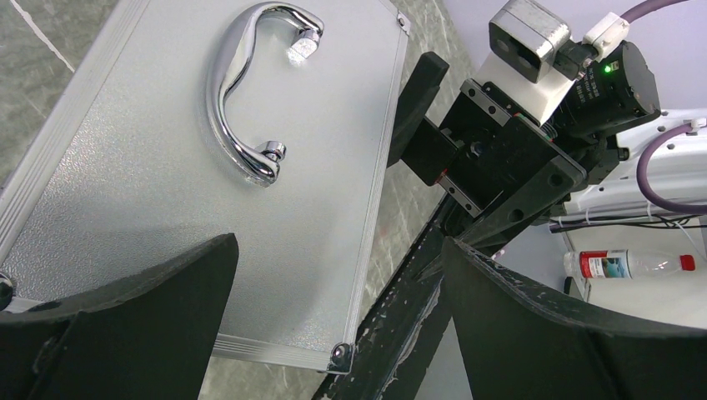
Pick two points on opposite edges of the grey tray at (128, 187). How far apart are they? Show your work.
Physical span: about 15.9 cm
Edges: (40, 132), (380, 191)
Span in pixels = sqrt((380 - 40)^2 + (191 - 132)^2) = 345 px
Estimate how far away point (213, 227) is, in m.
0.150
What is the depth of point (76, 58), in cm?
26.2
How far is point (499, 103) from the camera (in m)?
0.257
